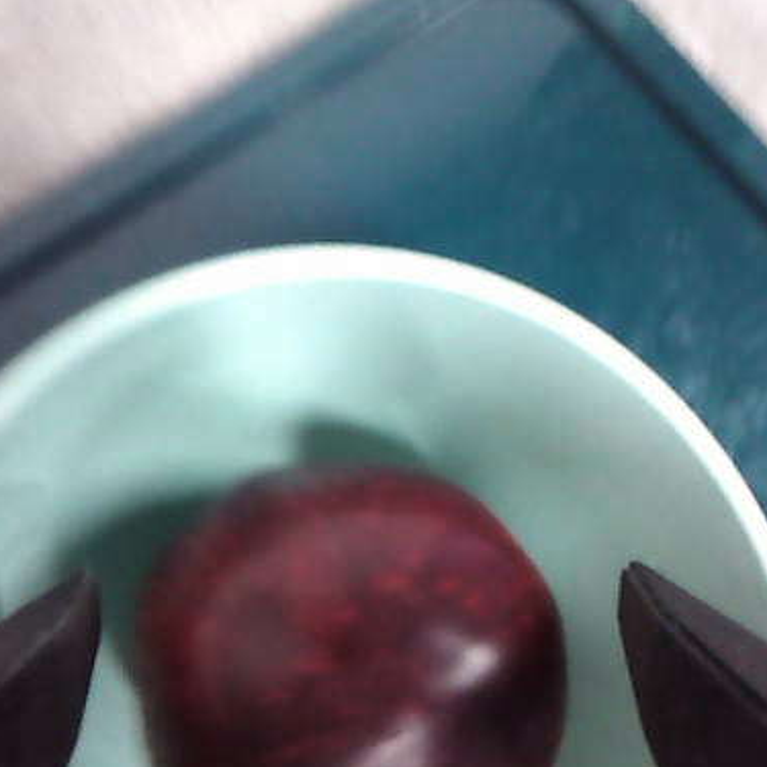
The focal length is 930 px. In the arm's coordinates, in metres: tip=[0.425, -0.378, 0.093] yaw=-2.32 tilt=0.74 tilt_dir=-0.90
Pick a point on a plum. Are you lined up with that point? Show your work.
Plum: at (354, 667)
Going straight down, the gripper lands at: (370, 594)
Gap right in the image: about -0.003 m
Gap up in the image: about -0.010 m
Image right, in the arm's axes = (cos(yaw), sin(yaw)) = (cos(-2.32), sin(-2.32)) = (-0.681, -0.732)
Image up, in the arm's axes = (-sin(yaw), cos(yaw)) = (0.732, -0.681)
Move = gap right * image right + gap up * image up = -0.003 * (-0.681, -0.732) + (-0.010) * (0.732, -0.681) = (-0.005, 0.009) m
New position = tip + move = (0.425, -0.378) + (-0.005, 0.009) = (0.420, -0.369) m
Distance to move = sqrt((-0.005)^2 + 0.009^2) = 0.010 m
Lined up (within 0.02 m)? 0.010 < 0.02, so yes
